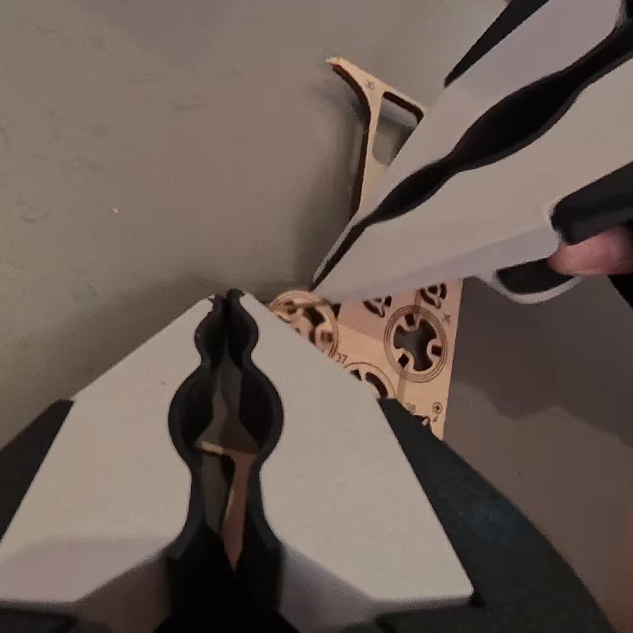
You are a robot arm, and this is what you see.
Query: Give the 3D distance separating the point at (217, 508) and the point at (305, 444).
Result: About 0.067 metres.
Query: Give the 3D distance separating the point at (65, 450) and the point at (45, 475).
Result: About 0.006 metres.
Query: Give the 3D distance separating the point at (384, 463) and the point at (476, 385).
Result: About 0.117 metres.
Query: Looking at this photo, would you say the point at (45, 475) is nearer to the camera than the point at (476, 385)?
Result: Yes.
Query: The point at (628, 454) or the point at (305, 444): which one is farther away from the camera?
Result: The point at (628, 454).
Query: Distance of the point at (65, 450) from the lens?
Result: About 0.078 metres.
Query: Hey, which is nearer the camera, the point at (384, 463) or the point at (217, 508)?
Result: The point at (384, 463).
